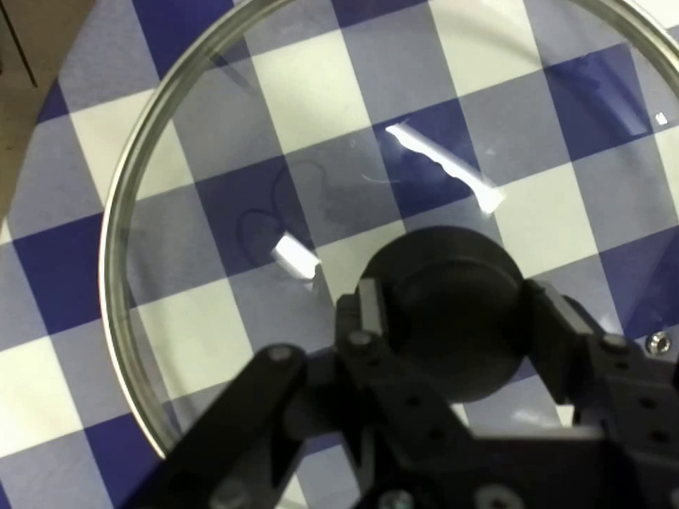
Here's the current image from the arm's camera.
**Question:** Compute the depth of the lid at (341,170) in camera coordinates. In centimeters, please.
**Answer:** 22.9 cm.

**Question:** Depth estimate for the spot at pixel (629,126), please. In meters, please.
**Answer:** 0.231 m.

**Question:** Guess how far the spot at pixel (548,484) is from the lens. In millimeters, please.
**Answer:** 84 mm.

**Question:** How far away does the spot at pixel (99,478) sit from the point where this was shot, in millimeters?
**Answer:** 235 mm.

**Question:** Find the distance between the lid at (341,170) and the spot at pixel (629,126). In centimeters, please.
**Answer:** 13.2 cm.

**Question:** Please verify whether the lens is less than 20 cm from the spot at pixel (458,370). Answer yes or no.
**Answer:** Yes.

